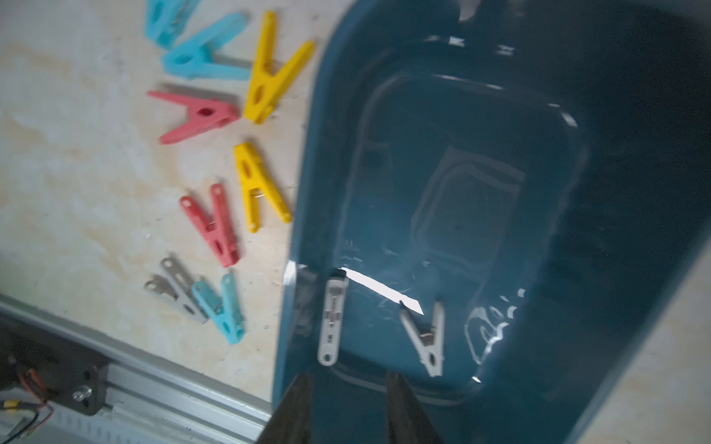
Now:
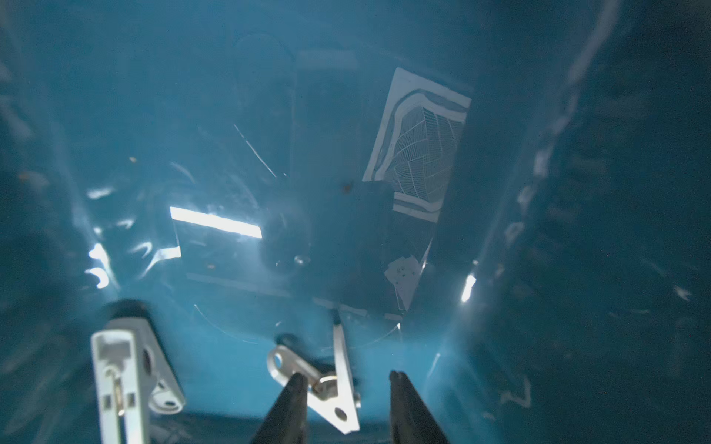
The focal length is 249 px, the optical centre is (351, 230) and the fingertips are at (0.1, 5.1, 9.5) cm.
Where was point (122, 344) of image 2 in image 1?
[338, 288]
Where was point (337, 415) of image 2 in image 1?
[430, 359]
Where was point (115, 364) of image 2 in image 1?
[336, 296]
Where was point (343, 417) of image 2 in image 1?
[433, 362]
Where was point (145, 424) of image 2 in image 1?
[341, 329]
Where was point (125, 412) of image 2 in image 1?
[334, 322]
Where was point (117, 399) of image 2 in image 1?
[331, 315]
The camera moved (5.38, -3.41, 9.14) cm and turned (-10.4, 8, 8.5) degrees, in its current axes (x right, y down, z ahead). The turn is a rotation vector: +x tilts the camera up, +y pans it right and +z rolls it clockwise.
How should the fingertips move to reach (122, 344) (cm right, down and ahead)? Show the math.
Match in image 1: (338, 288)
Lens distortion: small
Corrected for the turn = (338, 288) rotated by (10.4, -8, -8.5) degrees = (309, 246)
Shift in x = 309 - 122 = 187 px
Pixels from centre = 309 - 351 = -42 px
Depth = (focal length × move right - pixels from centre × move ahead) / shift = (249 × 5.38 - (-42) × 9.14) / 187 = (1339.62 - (-383.88)) / 187 = 1723.5 / 187 = 9.2 cm
Right of the camera ≈ -8.5 cm
Down from the camera ≈ 3.9 cm
Offset = (right, down, depth) - fingertips = (-8.5, 3.9, 9.2) - (0.1, 5.1, 9.5) = (-8.6, -1.2, -0.3) cm
Between the fingers? no
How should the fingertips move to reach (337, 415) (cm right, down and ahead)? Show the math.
Match in image 1: (430, 359)
Lens distortion: small
Corrected for the turn = (430, 359) rotated by (10.4, -8, -8.5) degrees = (402, 294)
Shift in y = 294 - 415 = -121 px
Pixels from centre = 294 - 230 = 64 px
Depth = (focal length × move down - pixels from centre × move ahead) / shift = (249 × (-3.41) - 64 × 9.14) / (-121) = (-849.09 - 584.96) / (-121) = -1434.05 / (-121) = 11.9 cm
Right of the camera ≈ -0.6 cm
Down from the camera ≈ 8.3 cm
Offset = (right, down, depth) - fingertips = (-0.6, 8.3, 11.9) - (0.1, 5.1, 9.5) = (-0.7, 3.2, 2.4) cm
Between the fingers? no
